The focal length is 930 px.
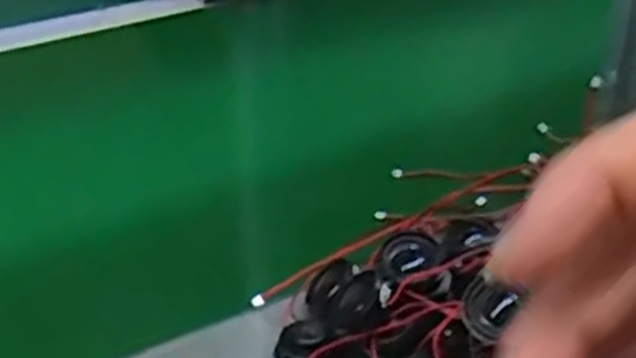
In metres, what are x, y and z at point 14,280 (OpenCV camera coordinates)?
(-0.367, 0.123, 1.106)

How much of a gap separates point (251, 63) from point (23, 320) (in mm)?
458

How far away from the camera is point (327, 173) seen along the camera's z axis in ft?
3.368

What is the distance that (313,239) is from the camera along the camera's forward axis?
1.047 m

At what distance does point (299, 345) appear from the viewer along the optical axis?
0.414 metres

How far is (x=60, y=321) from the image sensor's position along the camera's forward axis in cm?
112.6

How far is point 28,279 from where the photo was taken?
1110 mm

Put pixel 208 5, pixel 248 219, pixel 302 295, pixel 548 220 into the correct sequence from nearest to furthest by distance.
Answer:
1. pixel 548 220
2. pixel 302 295
3. pixel 208 5
4. pixel 248 219

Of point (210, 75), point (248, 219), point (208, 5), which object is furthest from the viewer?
point (248, 219)

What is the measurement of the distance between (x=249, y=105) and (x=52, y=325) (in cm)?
39.9

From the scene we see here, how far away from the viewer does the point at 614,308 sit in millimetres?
147

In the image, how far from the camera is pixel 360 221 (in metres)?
1.048

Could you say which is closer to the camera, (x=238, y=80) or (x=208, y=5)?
(x=208, y=5)

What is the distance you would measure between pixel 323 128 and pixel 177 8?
0.232 meters

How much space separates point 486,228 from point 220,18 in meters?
0.458

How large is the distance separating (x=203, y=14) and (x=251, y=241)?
0.297 metres

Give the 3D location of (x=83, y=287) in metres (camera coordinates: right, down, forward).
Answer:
(-0.284, 0.132, 1.111)

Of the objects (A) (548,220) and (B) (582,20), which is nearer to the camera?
(A) (548,220)

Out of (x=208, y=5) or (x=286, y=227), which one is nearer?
(x=208, y=5)

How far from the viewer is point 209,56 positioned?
0.917 meters

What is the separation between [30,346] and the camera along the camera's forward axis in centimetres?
113.8

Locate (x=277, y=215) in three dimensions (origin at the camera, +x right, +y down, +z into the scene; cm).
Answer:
(-4.5, 4.1, 103.7)
